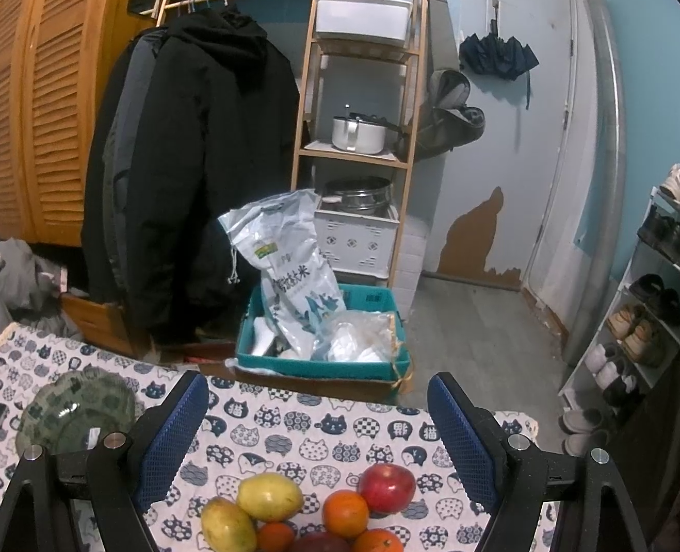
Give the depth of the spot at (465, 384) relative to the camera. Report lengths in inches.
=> Approx. 41.9 in
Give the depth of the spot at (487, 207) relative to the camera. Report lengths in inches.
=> Approx. 61.4 in
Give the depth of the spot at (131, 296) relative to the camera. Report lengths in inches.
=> Approx. 24.5 in
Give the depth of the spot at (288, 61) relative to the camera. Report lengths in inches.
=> Approx. 33.2 in
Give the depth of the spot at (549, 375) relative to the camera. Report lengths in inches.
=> Approx. 44.4 in
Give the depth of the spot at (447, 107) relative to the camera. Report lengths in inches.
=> Approx. 28.9 in
